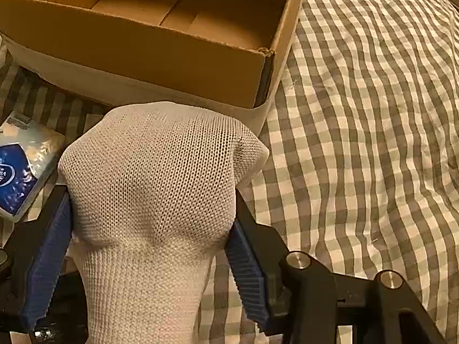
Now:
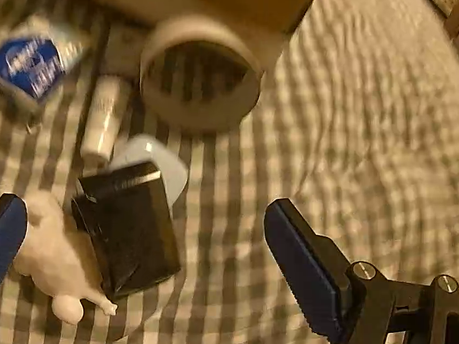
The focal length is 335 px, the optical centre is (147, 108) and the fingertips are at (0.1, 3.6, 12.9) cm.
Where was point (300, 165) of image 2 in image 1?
[301, 242]
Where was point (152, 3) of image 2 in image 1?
[117, 91]
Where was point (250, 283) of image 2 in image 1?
out of view
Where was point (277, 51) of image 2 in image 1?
[258, 122]
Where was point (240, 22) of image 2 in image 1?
[207, 101]
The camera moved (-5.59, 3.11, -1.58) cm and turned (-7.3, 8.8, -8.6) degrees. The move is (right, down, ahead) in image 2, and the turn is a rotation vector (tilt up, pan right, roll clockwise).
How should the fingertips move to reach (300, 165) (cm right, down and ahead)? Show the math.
Match in image 1: (301, 242)
Lens distortion: large, but it has little effect on this depth
Corrected for the turn = (301, 242) rotated by (7.3, -8.8, 8.6) degrees = (221, 205)
Disparity in x = 221 − 300 = -79 px
Pixels from centre = 221 − 147 = 74 px
Depth = (focal length × move right − pixels from centre × move ahead) ÷ disparity = (335 × (-5.59) − 74 × (-1.58)) ÷ (-79) = (-1872.65 − (-116.92)) ÷ (-79) = -1755.73 ÷ (-79) = 22.2 cm
Right of the camera ≈ 11.1 cm
Down from the camera ≈ 4.2 cm
Offset = (right, down, depth) − fingertips = (11.1, 4.2, 22.2) − (0.1, 3.6, 12.9) = (11.0, 0.6, 9.3) cm
Is that point where the fingertips would close? no
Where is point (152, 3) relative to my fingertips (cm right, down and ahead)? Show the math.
Match in image 1: (117, 91)
Lens distortion: small
Corrected for the turn = (117, 91) rotated by (7.3, -8.8, 8.6) degrees = (70, 38)
Disparity in x = 70 − 152 = -82 px
Pixels from centre = 70 − 147 = -77 px
Depth = (focal length × move right − pixels from centre × move ahead) ÷ disparity = (335 × (-5.59) − (-77) × (-1.58)) ÷ (-82) = (-1872.65 − 121.66) ÷ (-82) = -1994.31 ÷ (-82) = 24.3 cm
Right of the camera ≈ 0.4 cm
Down from the camera ≈ -7.9 cm
Offset = (right, down, depth) − fingertips = (0.4, -7.9, 24.3) − (0.1, 3.6, 12.9) = (0.3, -11.5, 11.4) cm
Is that point where the fingertips would close? no
